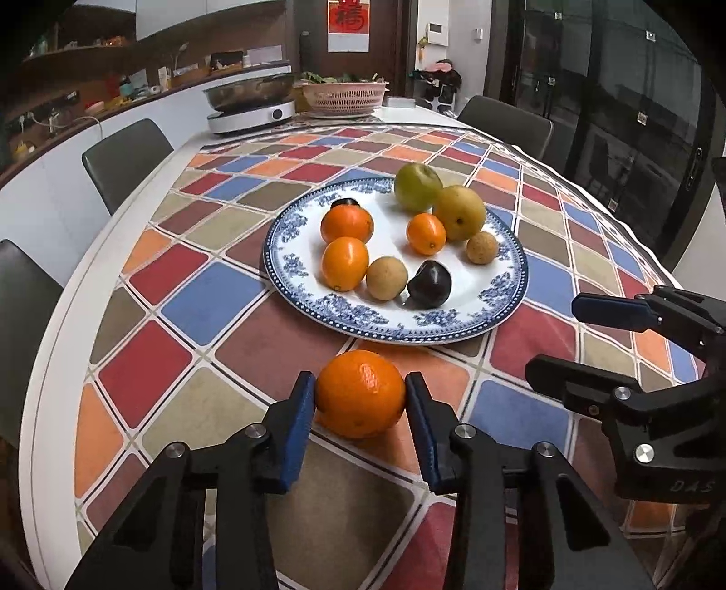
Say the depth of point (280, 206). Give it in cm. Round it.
27 cm, roughly.
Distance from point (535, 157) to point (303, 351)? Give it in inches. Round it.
Somewhere around 29 in.
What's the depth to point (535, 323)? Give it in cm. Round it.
The depth is 17 cm.
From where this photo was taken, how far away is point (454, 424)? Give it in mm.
I'd estimate 83 mm.
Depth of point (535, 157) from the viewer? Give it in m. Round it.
Roughly 0.54 m from the viewpoint.
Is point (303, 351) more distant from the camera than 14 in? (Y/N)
N
